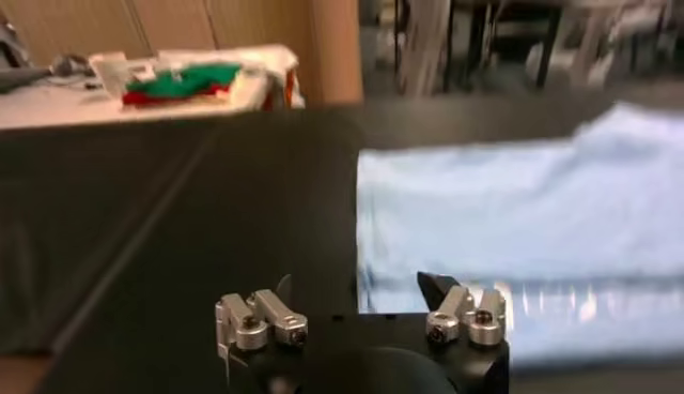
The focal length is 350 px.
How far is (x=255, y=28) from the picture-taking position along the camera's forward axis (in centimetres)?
169.5

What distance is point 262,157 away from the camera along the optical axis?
1.759ft

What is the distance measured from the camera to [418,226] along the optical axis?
373 millimetres

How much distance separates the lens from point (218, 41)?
1.666 metres

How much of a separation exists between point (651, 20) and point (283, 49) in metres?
1.930

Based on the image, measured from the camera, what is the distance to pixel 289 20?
1.740 metres

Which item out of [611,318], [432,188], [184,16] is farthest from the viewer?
[184,16]

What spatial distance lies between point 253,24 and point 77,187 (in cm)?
143.7

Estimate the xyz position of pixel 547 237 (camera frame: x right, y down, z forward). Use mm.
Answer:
(199, 36, 342)

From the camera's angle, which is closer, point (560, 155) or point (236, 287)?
point (236, 287)

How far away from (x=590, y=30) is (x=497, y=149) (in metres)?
1.616

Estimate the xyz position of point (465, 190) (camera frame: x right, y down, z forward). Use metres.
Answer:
(0.144, -0.012, 0.420)

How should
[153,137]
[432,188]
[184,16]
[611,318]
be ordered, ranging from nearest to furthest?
[611,318] < [432,188] < [153,137] < [184,16]

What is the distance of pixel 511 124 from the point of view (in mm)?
560

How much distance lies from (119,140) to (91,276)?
37.8 cm

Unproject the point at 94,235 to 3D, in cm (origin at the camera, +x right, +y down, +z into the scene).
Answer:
(-29.5, 4.1, 40.9)

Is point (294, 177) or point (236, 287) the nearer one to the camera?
point (236, 287)

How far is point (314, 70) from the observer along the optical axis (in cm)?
190.1

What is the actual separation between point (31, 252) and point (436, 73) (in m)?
2.615

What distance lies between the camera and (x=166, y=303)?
12.39 inches

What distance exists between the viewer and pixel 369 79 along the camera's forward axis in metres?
3.298

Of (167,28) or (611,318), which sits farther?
(167,28)

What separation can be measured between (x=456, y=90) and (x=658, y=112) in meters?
2.117
